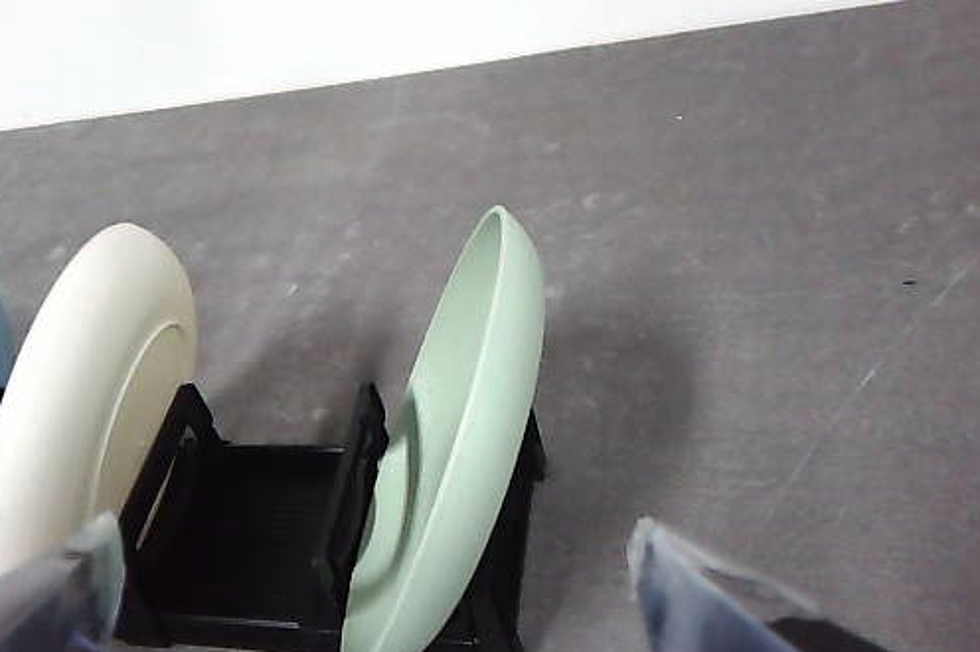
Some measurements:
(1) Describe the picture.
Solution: A cream dish and a pale green dish stand upright in a black rack on a grey surface, with gripper fingers at the bottom edge.
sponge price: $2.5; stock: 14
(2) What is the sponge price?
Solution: $2.5
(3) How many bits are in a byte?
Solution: Eight
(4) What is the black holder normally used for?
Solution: Holding dishes upright
(5) In the approach direction, what's the distance between the fingertips and the rack near 249,566? Give it in centimeters.
Solution: 28.2 centimetres
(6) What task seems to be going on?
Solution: Handling dishes in a rack
(7) How far across, left or right, is the rack near 249,566 from the jaws? Give it in centimeters.
Solution: left 6.8 centimetres
